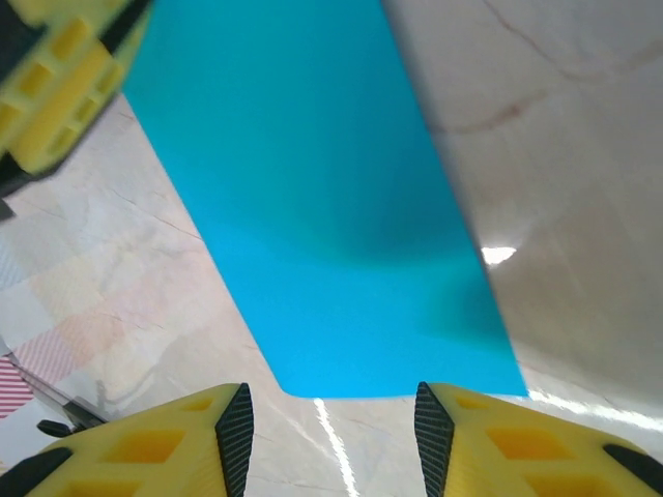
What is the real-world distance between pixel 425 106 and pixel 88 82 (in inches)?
3.57

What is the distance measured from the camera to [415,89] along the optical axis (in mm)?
83

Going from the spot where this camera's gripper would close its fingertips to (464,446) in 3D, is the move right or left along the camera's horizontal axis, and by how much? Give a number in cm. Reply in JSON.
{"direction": "right", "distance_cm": 2.0}

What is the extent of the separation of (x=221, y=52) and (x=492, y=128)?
73 millimetres

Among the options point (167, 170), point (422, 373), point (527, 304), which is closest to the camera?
point (527, 304)

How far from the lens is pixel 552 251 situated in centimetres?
8.3

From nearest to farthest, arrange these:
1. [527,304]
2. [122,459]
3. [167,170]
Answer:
[122,459] < [527,304] < [167,170]

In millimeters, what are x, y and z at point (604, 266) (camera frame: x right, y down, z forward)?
(54, 3, 78)

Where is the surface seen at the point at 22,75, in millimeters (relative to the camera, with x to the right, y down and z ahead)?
(-61, -35, 81)

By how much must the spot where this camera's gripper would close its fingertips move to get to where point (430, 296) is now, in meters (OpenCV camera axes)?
(0.025, -0.023, 0.013)

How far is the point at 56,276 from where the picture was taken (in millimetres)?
282

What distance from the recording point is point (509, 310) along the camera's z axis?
0.310 ft

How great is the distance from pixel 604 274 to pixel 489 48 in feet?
0.16

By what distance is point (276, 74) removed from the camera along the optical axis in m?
0.10

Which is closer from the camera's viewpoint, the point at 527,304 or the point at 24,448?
the point at 527,304

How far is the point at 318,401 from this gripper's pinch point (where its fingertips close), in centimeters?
7.3

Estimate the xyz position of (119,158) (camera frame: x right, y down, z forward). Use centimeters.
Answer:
(-8.3, -3.6, 16.1)

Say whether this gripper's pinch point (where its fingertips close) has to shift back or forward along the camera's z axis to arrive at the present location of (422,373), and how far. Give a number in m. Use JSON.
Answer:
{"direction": "forward", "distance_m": 0.028}

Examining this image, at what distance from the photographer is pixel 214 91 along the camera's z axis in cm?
11.5

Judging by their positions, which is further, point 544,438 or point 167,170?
point 167,170

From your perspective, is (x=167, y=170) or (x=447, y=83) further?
(x=167, y=170)

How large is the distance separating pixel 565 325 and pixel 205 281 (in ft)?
0.42

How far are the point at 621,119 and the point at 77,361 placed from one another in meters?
0.42

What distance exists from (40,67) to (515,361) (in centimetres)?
12.7

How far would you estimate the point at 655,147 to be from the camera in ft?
0.22

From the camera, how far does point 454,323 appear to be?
105 mm

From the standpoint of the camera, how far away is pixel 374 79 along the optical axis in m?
0.09
